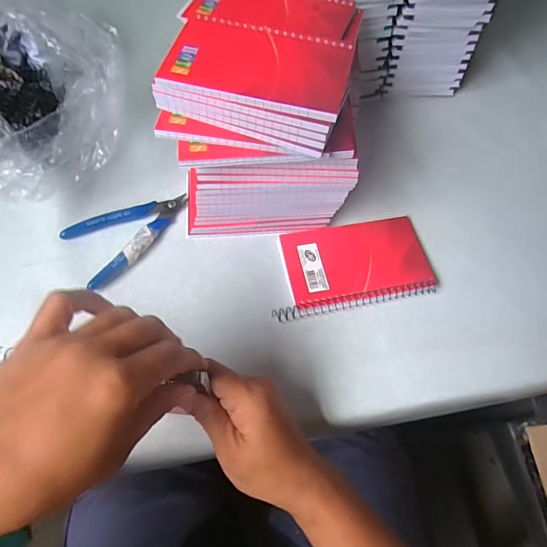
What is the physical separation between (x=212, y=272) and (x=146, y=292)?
62 millimetres

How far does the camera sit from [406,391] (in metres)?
0.328

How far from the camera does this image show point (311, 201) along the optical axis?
0.359 m

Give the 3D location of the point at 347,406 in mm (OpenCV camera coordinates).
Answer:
(59, 107, 323)

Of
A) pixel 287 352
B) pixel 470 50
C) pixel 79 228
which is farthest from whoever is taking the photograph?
pixel 470 50

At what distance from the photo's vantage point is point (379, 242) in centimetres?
38.5

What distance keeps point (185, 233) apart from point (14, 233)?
0.162 metres

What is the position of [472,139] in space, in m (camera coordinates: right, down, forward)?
(0.228, -0.154, 0.462)

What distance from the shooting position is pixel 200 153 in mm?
299

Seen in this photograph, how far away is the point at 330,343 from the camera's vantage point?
34.3cm

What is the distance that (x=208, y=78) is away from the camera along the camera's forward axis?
0.933 ft

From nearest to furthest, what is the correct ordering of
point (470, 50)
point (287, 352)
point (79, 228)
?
point (287, 352), point (79, 228), point (470, 50)

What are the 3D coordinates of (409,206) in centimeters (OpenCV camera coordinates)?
(13.9, -6.8, 41.3)

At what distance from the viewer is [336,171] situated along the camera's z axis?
1.067ft

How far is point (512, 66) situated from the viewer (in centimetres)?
51.5

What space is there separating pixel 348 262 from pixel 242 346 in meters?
0.124

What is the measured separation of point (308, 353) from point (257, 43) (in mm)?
246

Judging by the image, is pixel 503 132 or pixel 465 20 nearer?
pixel 465 20

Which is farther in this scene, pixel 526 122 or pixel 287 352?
pixel 526 122

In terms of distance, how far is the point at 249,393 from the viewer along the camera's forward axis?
257 millimetres

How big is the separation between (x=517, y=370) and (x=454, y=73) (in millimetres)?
336

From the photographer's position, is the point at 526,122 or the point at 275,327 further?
the point at 526,122

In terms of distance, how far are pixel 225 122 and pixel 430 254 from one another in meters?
0.227
